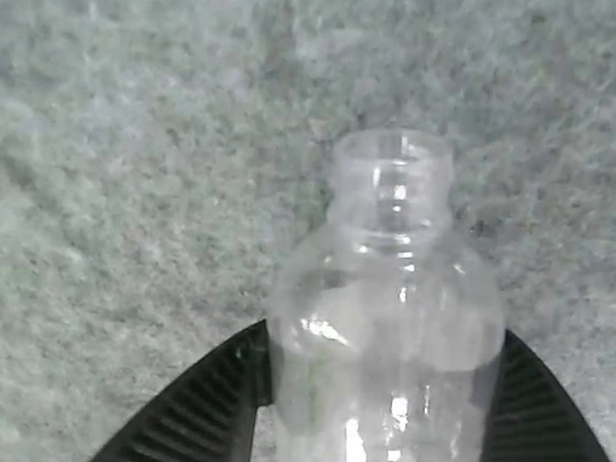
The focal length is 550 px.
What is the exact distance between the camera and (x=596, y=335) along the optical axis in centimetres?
12.0

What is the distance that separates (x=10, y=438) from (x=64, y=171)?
3.53 inches

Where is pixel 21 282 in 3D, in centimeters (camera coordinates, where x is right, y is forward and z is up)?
(-6.7, 13.0, -1.2)

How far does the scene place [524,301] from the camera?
0.12 m

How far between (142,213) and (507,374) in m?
0.08

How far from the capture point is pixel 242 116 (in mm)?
105

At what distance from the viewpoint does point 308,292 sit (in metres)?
0.11

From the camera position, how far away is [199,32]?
0.326ft

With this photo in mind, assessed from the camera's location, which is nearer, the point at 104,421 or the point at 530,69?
the point at 530,69

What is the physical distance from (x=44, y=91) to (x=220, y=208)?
4.0cm

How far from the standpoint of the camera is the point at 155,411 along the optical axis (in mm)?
99

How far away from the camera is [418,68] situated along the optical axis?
9.8cm

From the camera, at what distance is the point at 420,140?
0.10 metres

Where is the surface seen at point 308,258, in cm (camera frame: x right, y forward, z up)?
(0.0, 11.2, -0.6)

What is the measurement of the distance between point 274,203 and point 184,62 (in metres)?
0.03

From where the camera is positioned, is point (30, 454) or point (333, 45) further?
point (30, 454)

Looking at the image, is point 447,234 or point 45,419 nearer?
point 447,234

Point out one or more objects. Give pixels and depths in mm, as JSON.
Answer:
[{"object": "open-necked bottle", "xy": [390, 263], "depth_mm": 108}]
